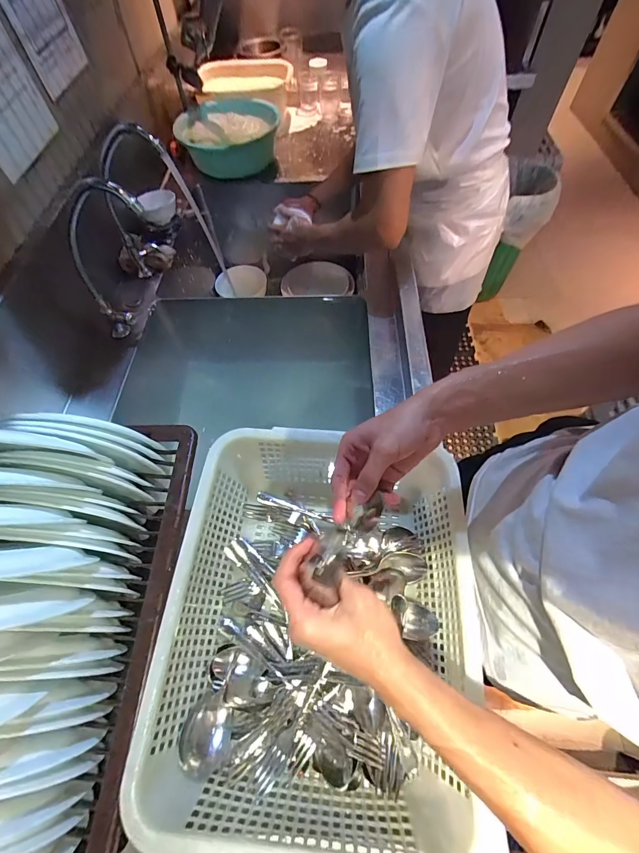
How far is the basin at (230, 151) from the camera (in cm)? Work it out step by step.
Endpoints: (172, 127), (278, 127)
Actual size: about 32.7 cm
Size in pixels = 278 - 172 = 106 px
Focal length: about 350 px
Depth = focal length * actual size / size in pixels = 350 * 32.7 / 106 = 108.0 cm
